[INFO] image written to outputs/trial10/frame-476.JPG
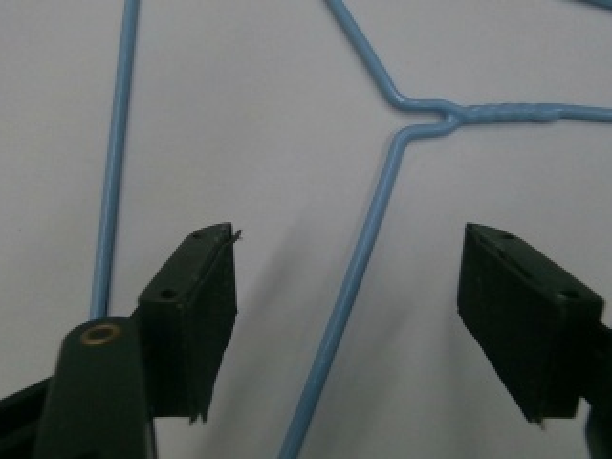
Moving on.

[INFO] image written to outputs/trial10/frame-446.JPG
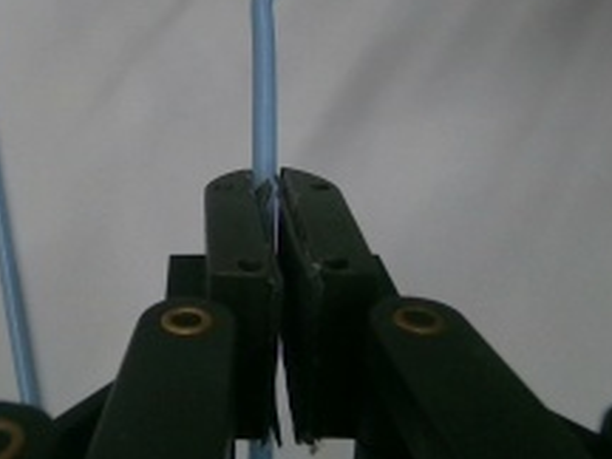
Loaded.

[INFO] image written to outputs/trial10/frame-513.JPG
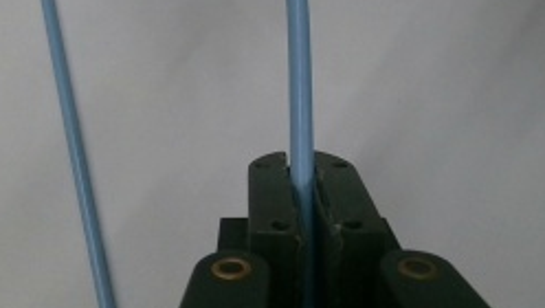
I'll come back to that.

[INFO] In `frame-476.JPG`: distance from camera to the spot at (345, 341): 12 centimeters
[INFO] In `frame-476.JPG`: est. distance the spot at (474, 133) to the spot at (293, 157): 6 centimeters
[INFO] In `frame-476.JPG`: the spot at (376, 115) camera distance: 14 centimeters
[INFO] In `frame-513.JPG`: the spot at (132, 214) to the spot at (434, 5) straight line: 12 centimeters
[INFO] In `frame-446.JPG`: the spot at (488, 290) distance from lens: 17 centimeters
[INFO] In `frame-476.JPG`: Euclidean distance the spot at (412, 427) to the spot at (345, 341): 3 centimeters
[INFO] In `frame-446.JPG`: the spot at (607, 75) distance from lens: 19 centimeters
